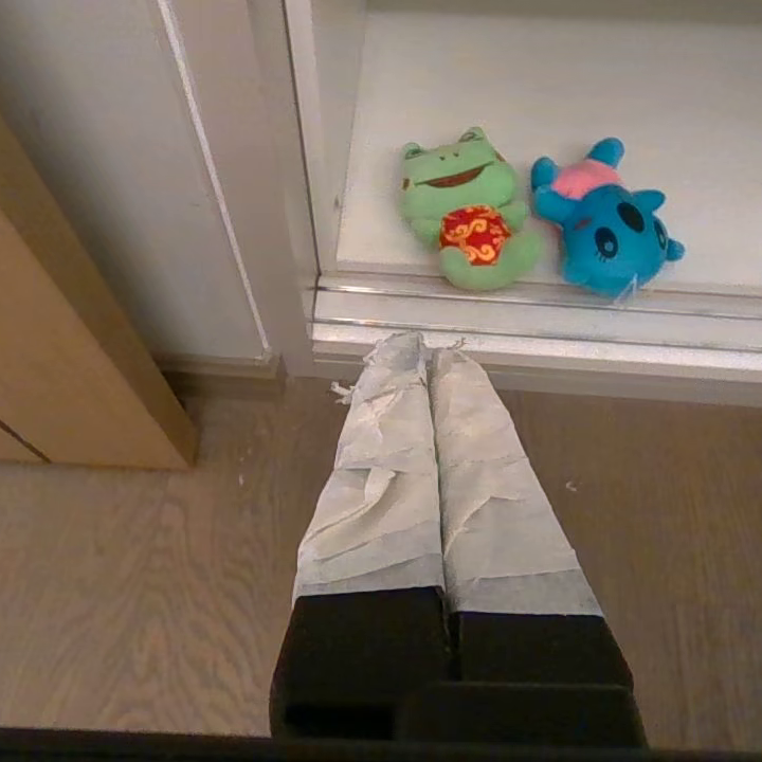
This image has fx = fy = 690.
1. Determine the length of the frog at (465, 213). Measure in inches. Leave out the unit.
6.6
2. What's the distance from my viewpoint to the blue toy? Measure in inches. Leave out the unit.
26.7
3. Determine the physical width of the frog at (465, 213). Measure in inches. Leave out the unit.
4.5
